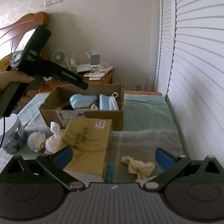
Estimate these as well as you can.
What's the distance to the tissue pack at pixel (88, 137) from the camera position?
Approximately 0.228 m
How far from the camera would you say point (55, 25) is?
Approximately 0.798 m
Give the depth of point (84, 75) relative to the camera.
Approximately 0.788 m
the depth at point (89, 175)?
Approximately 0.173 m
